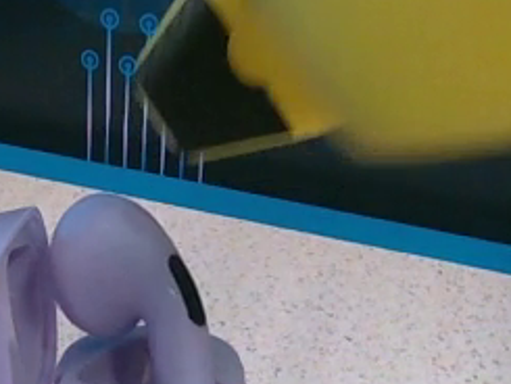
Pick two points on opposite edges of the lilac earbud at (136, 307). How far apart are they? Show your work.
Actual span ≈ 1.2 cm
Opposite edges: (107, 337), (184, 260)
Span in pixels = √((184 - 107)² + (337 - 260)²) = 109 px
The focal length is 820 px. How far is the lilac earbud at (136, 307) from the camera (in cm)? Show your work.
Distance from the camera = focal length × actual span / span in pixels = 820 × 1.2 / 109 = 9.0 cm
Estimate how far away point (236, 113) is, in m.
0.109
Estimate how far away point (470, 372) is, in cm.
48.3
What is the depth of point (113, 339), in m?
0.090
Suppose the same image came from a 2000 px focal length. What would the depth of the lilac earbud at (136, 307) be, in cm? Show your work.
Distance from the camera = focal length × actual span / span in pixels = 2000 × 1.2 / 109 = 22.0 cm
